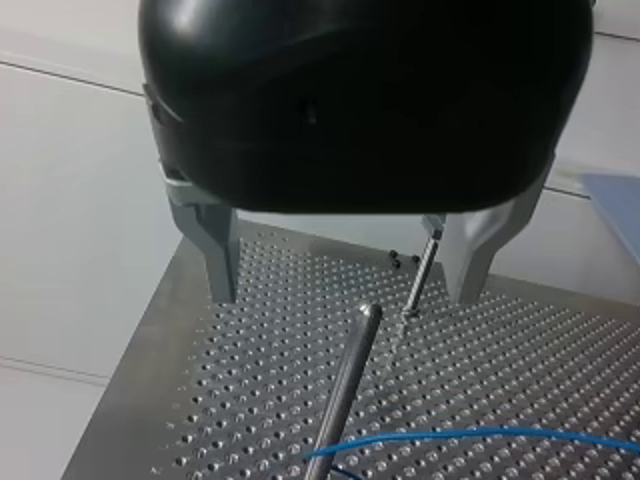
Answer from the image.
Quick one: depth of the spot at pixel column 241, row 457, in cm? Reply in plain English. The range from the camera to the spot at pixel column 241, row 457 is 38.3 cm.
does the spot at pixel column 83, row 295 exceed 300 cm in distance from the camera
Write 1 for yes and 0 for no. 0
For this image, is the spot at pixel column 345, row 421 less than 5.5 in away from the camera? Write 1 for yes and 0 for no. 0
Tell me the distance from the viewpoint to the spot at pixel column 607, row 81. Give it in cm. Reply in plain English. Along the camera's viewing axis, the spot at pixel column 607, row 81 is 136.9 cm out.
